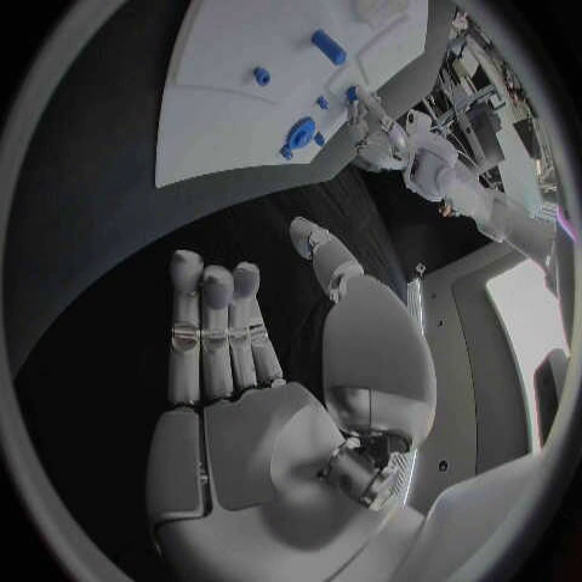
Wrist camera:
Relative to the camera, the disc at pixel (300, 132) sits at a depth of 243 mm.
Relative to the camera, the surface at (341, 193) sits at a depth of 1614 mm.
Relative to the camera, the surface at (169, 227) sits at a depth of 232 mm.
Relative to the camera, the surface at (268, 164) sits at a depth of 294 mm.
